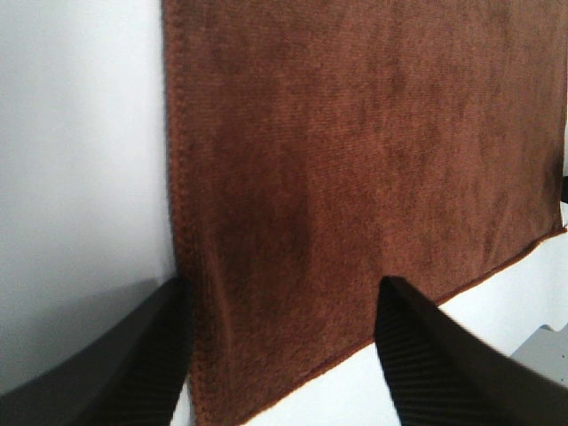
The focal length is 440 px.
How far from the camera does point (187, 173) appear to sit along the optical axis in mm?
120

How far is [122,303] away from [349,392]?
112 mm

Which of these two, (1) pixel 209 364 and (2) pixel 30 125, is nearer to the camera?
(2) pixel 30 125

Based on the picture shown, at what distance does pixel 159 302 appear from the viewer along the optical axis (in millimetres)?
100

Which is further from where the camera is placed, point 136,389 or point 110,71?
point 110,71

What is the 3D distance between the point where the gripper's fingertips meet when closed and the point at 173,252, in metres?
0.03

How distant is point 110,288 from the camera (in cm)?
11.1

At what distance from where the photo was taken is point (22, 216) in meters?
0.10

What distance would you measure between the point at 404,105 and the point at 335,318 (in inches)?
3.62

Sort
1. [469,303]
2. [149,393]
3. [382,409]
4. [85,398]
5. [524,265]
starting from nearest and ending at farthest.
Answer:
[85,398], [149,393], [382,409], [469,303], [524,265]

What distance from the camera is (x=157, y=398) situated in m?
0.09

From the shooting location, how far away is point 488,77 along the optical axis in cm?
23.6

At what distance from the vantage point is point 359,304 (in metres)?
0.18

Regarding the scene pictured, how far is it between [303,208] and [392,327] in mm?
56

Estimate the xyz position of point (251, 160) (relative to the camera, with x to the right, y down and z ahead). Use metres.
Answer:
(-0.009, -0.010, 0.134)

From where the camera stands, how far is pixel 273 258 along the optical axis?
144 mm

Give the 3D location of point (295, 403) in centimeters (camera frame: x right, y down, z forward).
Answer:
(0.5, 7.7, 16.1)

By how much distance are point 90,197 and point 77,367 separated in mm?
43

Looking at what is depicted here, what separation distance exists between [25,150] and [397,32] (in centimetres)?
14.1

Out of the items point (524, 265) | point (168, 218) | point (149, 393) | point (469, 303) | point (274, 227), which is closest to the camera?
point (149, 393)

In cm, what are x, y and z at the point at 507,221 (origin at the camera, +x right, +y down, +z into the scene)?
(14.0, 1.7, 27.5)

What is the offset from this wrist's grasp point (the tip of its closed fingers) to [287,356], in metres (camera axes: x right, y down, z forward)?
(0.002, 0.025, 0.034)

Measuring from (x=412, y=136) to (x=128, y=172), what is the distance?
127mm

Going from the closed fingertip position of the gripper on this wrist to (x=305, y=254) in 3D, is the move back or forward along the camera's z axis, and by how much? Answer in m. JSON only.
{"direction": "forward", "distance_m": 0.034}

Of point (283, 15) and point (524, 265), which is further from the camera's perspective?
point (524, 265)

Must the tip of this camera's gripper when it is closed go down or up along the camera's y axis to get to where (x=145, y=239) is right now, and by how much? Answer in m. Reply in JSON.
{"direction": "up", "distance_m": 0.020}

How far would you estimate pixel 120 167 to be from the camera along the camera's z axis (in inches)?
4.28
